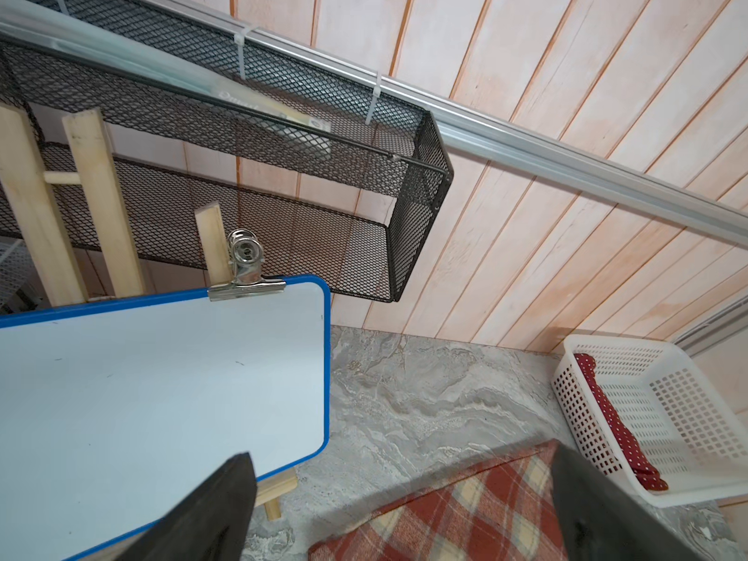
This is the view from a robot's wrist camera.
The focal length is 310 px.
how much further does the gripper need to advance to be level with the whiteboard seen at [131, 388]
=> 105 millimeters
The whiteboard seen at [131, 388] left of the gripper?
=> yes
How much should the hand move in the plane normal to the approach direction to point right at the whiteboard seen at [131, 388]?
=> left 190 millimeters; down 71 millimeters
